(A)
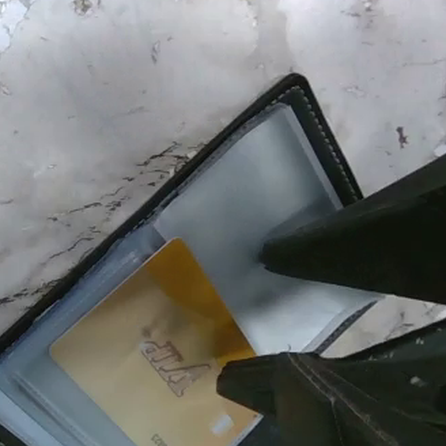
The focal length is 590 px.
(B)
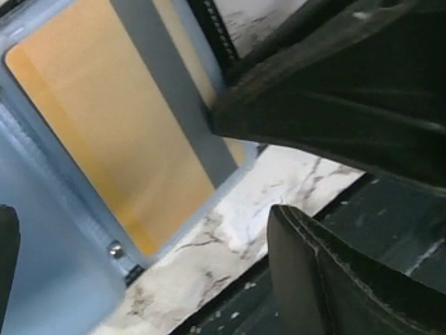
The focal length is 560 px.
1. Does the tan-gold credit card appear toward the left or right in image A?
left
